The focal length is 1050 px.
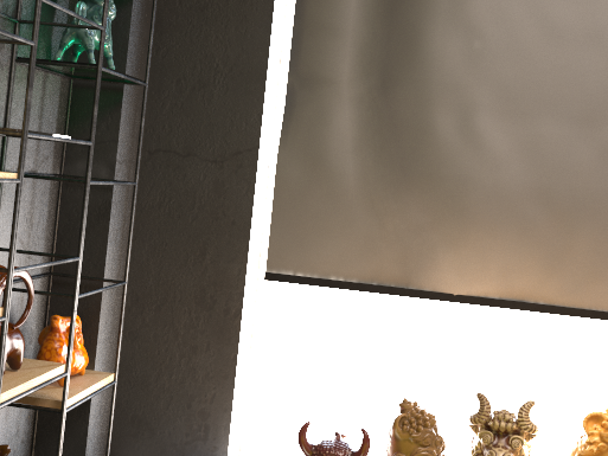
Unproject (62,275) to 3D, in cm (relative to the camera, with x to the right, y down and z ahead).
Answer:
(-82, 16, 357)

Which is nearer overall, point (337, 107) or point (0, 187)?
point (0, 187)

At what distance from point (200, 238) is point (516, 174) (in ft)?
3.79

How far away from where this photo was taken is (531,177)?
3.67 metres

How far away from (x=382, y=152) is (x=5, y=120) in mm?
1351

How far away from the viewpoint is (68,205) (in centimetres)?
360

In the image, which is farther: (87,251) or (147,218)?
(147,218)

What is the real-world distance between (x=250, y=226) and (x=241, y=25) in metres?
0.74

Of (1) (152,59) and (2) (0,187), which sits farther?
(1) (152,59)

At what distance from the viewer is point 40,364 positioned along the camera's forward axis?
3.02 metres

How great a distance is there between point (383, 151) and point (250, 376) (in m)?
1.05

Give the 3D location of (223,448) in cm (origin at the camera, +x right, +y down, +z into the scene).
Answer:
(-29, 80, 386)

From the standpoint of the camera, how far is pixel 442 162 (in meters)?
3.69

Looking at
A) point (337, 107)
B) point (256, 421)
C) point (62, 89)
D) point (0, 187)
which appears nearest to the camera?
point (0, 187)

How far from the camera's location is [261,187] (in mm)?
3939

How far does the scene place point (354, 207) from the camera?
12.3 feet

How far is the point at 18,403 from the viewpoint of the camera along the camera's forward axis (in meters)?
3.44

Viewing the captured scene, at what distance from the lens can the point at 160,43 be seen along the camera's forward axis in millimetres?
3838

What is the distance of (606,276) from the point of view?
367 centimetres

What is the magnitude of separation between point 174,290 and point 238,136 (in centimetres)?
61

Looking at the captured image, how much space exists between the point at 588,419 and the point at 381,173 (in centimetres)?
116

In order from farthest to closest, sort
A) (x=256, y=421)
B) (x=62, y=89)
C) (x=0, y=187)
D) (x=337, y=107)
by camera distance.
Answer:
(x=256, y=421) → (x=337, y=107) → (x=62, y=89) → (x=0, y=187)

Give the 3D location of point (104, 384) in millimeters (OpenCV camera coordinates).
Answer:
(-654, 512, 3468)
